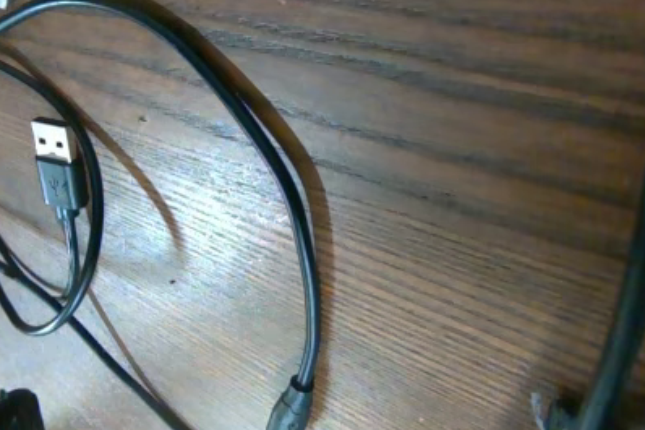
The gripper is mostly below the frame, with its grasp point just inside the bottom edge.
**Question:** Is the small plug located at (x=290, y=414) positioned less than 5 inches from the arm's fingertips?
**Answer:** yes

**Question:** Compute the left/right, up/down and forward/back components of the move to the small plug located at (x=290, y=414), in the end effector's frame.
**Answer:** left: 0.1 inches / down: 1.3 inches / forward: 1.4 inches

